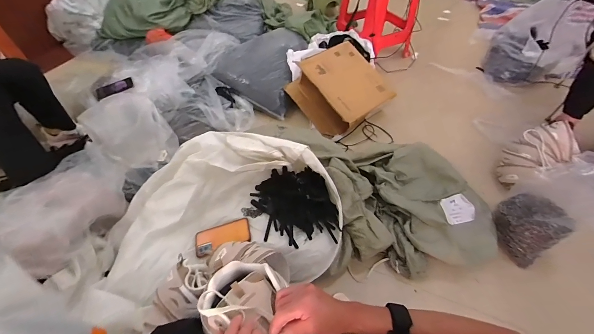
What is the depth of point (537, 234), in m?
0.781
